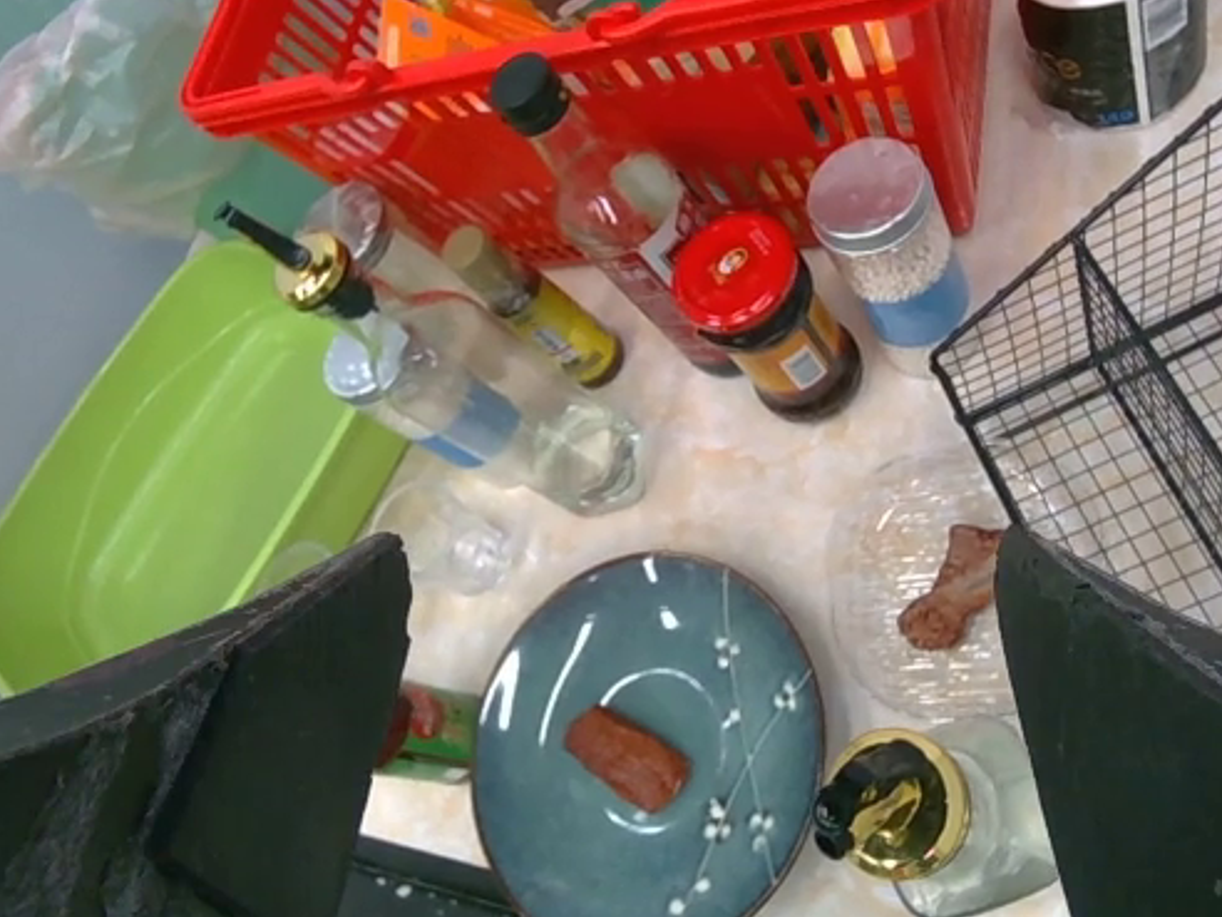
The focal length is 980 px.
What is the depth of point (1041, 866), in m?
0.283
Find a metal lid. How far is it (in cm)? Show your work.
Position in the image: (870, 192)
Edge pixels: (813, 224), (924, 168)
Size in the image = √((924 − 813)² + (224 − 168)²) = 124 px
Physical size ≈ 5.6 cm
Distance from the camera = focal length × physical size ÷ size in the image = 980 × 5.6 ÷ 124 = 44.3 cm
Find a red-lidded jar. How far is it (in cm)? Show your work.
Position in the image: (743, 284)
Edge pixels: (724, 346), (814, 292)
Size in the image = √((814 − 724)² + (346 − 292)²) = 105 px
Physical size ≈ 5.3 cm
Distance from the camera = focal length × physical size ÷ size in the image = 980 × 5.3 ÷ 105 = 49.5 cm
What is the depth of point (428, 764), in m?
0.537
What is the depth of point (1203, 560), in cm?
46.9
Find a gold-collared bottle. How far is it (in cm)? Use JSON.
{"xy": [540, 311], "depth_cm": 58.3}
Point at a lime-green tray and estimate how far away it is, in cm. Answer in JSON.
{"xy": [202, 473], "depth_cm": 78.4}
